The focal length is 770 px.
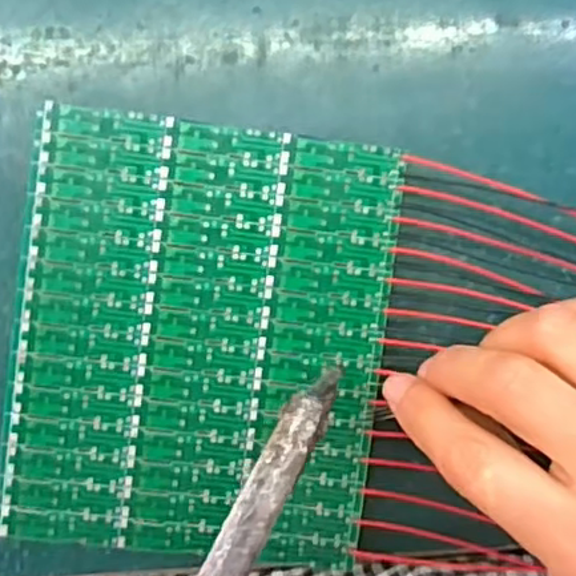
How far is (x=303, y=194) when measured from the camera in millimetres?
270

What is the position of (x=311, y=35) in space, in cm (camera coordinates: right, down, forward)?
(0.9, -9.1, 28.0)

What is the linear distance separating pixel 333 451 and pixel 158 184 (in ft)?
0.36

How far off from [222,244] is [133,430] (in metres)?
0.07

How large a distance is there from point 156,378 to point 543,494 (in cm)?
13.7

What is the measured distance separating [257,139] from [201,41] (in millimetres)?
43

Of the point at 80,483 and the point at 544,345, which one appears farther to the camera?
the point at 80,483

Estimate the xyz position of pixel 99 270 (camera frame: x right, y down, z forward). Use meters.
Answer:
(-0.064, -0.006, 0.274)

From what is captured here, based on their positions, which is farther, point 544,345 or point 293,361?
point 293,361

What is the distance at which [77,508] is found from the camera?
27.6 centimetres

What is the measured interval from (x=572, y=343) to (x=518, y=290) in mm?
74

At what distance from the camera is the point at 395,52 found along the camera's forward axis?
0.918ft

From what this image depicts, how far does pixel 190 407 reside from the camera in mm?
274

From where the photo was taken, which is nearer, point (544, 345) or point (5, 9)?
point (544, 345)

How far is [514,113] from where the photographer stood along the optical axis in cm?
27.8

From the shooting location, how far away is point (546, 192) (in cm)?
27.9

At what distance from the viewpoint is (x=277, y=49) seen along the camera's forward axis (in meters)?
0.28

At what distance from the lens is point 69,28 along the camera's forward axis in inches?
11.19

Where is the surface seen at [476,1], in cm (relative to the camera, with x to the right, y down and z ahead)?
(6.9, -10.4, 27.7)

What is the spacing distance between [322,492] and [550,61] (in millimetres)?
176

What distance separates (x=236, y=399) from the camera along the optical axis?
0.899 feet
